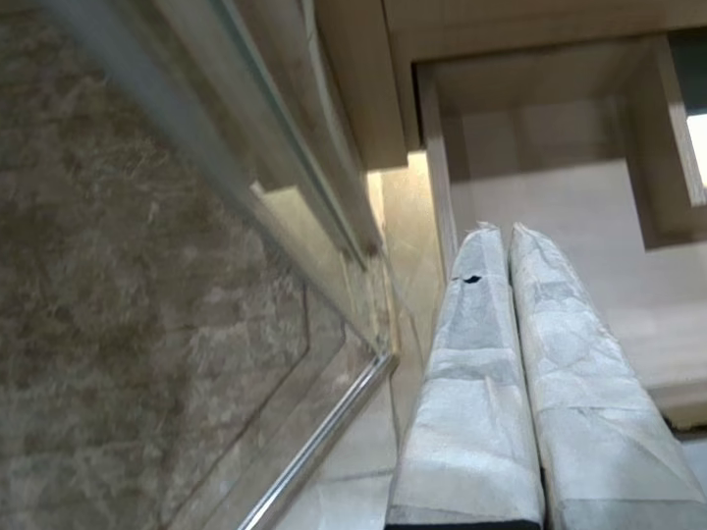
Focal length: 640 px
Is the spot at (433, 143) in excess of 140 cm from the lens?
No.
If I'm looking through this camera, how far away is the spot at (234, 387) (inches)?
36 in.
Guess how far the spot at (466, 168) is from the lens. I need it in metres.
0.74 m.
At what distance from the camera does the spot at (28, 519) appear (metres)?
0.90 m.
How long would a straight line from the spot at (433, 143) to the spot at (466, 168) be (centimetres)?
12 cm.
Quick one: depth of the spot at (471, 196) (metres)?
0.73 m.
